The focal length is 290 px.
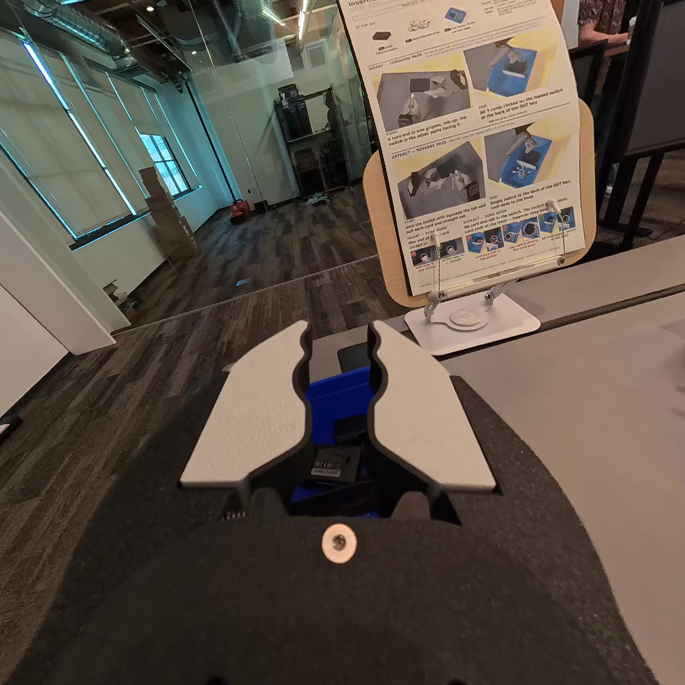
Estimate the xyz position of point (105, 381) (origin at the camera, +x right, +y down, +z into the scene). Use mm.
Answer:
(-1859, 303, 2253)

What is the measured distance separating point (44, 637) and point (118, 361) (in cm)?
306.9

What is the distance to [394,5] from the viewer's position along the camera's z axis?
40.6 centimetres

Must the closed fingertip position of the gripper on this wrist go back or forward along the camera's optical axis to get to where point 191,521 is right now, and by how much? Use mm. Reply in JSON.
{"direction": "back", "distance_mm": 89}

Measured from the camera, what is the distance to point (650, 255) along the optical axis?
639mm

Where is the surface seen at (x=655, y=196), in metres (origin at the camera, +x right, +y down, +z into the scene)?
(2.722, -1.266, 2.496)

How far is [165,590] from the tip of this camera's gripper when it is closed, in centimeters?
11.4

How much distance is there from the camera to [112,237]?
3.835 meters

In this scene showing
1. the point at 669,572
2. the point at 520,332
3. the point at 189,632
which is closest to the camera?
the point at 189,632

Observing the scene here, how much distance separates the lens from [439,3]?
40.6 centimetres

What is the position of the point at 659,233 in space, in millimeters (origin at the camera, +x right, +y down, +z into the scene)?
(2218, -759, 2009)

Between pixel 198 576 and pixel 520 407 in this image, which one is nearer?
pixel 198 576

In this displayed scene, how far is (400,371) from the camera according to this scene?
3.79 inches

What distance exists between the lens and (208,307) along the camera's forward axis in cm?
294.8

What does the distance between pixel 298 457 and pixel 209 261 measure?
4.985 metres

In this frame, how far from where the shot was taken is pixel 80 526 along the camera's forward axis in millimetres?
1270

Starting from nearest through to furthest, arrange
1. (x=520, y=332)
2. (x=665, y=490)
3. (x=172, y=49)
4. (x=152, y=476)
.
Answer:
(x=152, y=476) → (x=665, y=490) → (x=520, y=332) → (x=172, y=49)

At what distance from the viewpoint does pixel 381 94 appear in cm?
39.9

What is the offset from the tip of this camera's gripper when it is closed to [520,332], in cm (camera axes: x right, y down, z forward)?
(33.2, -1.0, 39.1)

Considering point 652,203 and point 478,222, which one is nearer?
point 478,222

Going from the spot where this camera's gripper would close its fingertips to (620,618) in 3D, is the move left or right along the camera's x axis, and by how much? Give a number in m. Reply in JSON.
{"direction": "right", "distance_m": 0.044}

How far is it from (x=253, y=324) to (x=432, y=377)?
2465 mm

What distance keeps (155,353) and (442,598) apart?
9.343 feet

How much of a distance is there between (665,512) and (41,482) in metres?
2.378

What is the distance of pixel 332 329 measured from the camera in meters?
2.046

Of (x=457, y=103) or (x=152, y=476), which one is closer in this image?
(x=152, y=476)

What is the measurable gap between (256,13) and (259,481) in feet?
22.626
